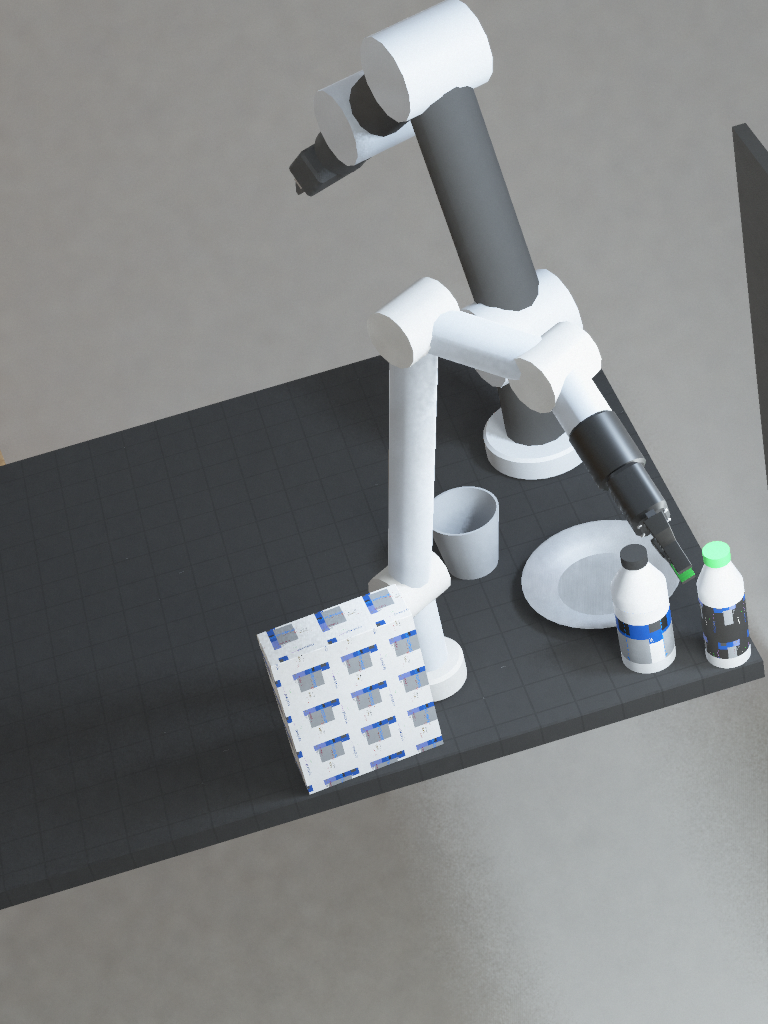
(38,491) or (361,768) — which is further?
(38,491)

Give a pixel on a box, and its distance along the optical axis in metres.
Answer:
(351,688), 2.391 metres

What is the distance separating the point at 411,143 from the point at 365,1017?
2564 millimetres

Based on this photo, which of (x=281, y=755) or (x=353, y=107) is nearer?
(x=281, y=755)

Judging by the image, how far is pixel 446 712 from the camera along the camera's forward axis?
2.523 metres

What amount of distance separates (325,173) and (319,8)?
3056 millimetres

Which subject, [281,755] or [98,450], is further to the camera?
[98,450]

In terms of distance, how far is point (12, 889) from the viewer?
8.015ft

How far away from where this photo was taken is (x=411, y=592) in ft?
7.997

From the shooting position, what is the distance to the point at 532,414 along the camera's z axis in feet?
9.107

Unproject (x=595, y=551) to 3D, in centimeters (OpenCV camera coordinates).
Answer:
(25.7, 4.8, 267.7)

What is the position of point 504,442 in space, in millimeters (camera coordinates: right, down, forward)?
(154, -89, 2824)

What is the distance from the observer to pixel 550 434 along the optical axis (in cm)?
280.1

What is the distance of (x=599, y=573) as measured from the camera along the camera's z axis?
8.687ft

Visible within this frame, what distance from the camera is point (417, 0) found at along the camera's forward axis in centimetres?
586.8

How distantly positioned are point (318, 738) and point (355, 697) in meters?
0.064

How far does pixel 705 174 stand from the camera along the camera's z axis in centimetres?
496.1

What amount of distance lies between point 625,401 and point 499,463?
1.610m

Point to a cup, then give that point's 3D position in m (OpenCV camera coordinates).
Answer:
[467, 531], at (0.103, 0.024, 2.722)
